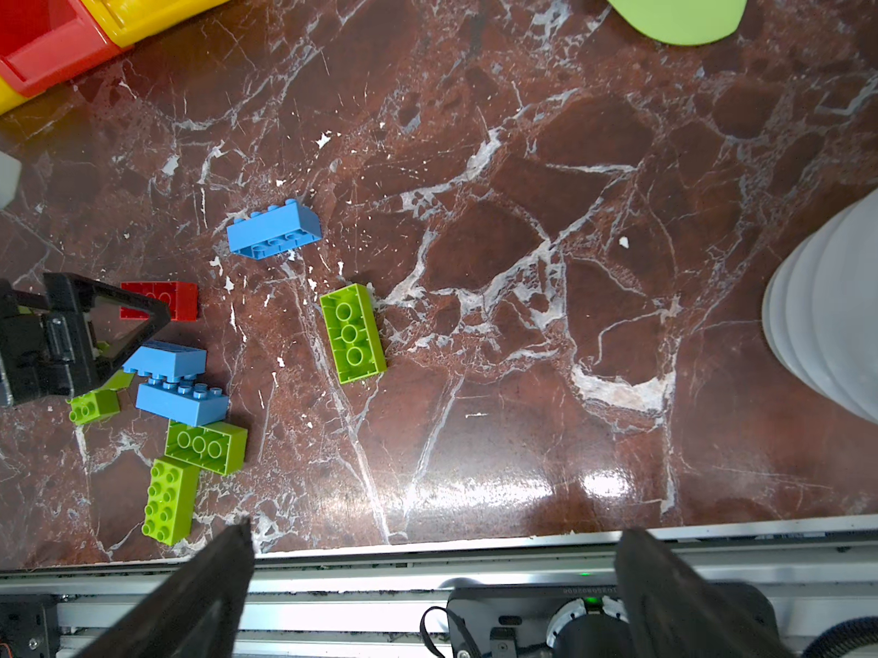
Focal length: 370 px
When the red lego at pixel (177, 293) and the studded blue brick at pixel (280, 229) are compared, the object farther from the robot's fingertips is the red lego.
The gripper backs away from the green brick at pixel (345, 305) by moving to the right.
